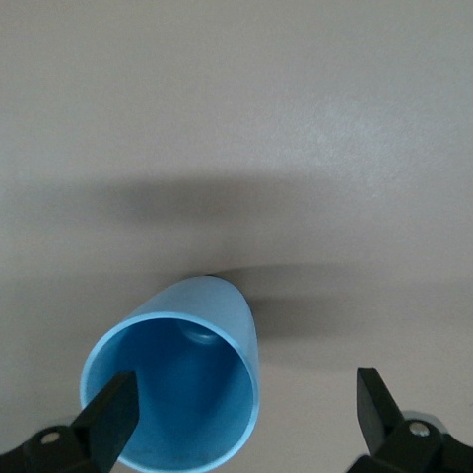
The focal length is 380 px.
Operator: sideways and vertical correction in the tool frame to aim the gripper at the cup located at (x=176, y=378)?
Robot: left 4.7 cm, down 3.4 cm
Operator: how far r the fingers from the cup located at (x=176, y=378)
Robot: 8.8 cm
